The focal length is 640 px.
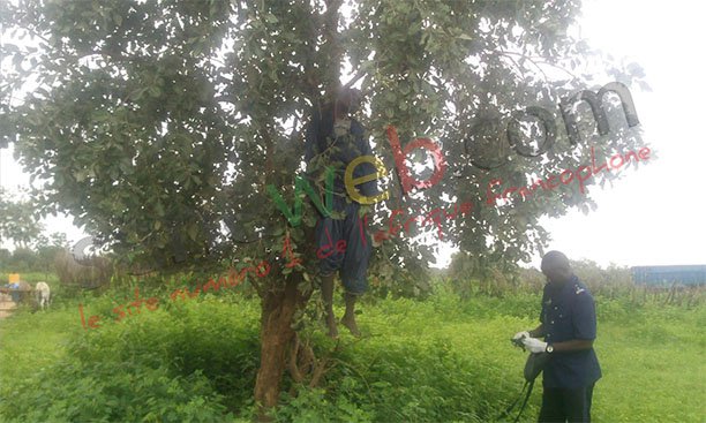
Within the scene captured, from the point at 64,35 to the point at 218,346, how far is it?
412 cm

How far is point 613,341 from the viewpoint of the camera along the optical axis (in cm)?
1179

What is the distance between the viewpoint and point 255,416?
6.08 m

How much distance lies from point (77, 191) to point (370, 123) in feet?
7.74

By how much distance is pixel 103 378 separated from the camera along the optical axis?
20.6 feet

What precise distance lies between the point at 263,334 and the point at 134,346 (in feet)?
6.36

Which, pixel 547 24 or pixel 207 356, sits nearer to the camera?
pixel 547 24

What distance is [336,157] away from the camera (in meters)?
5.21

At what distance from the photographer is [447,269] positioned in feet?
22.5

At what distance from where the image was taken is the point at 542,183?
17.5 feet

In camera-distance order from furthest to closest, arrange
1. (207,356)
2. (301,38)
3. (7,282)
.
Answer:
(7,282) → (207,356) → (301,38)

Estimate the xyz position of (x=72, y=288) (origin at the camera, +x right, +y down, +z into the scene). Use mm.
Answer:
(-5986, 1647, 13539)

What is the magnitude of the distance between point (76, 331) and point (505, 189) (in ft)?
19.6

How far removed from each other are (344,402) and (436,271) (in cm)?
150

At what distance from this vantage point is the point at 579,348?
16.3ft

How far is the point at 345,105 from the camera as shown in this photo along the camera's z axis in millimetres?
5164

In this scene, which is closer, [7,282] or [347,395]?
[347,395]

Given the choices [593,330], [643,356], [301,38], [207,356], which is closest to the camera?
[593,330]

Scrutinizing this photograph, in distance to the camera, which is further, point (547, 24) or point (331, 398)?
point (331, 398)

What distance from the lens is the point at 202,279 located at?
6.16m

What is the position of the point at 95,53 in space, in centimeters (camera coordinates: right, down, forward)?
(-216, -132, 531)

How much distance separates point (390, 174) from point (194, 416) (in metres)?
2.62

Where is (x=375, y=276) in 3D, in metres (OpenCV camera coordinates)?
(0.20, 0.58, 5.66)
